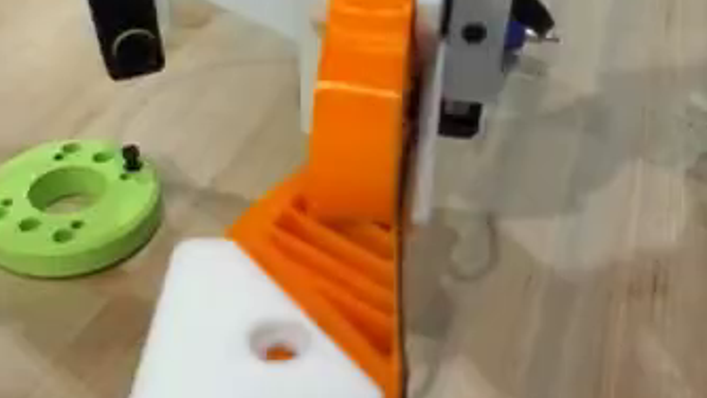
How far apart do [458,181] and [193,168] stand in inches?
6.04

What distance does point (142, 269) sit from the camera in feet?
1.261

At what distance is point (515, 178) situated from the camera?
1.487 feet

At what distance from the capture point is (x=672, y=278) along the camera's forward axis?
0.397 meters

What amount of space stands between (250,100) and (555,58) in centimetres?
23.1

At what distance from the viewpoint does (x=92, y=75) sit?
51.5 cm

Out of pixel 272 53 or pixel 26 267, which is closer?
pixel 26 267

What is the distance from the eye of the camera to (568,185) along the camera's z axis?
0.452 metres

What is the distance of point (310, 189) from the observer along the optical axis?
0.537 ft

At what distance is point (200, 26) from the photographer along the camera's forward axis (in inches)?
22.58

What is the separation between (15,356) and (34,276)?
4.7cm

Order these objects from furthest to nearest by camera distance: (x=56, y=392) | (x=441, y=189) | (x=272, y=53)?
(x=272, y=53), (x=441, y=189), (x=56, y=392)

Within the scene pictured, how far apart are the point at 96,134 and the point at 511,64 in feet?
0.947

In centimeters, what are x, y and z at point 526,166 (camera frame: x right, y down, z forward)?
(10.5, -2.0, 46.3)

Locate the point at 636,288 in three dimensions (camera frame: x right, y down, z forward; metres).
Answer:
(0.144, 0.045, 0.391)

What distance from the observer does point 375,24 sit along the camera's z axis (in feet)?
0.544

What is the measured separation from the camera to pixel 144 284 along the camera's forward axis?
1.236 ft

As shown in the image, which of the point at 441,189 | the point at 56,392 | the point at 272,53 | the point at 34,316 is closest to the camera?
the point at 56,392

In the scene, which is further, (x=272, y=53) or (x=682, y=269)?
(x=272, y=53)

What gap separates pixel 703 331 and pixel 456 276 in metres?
0.122

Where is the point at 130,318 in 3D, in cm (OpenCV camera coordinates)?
(-10.2, 5.4, 36.1)

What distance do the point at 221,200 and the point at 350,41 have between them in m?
0.275

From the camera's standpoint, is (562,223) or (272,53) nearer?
(562,223)
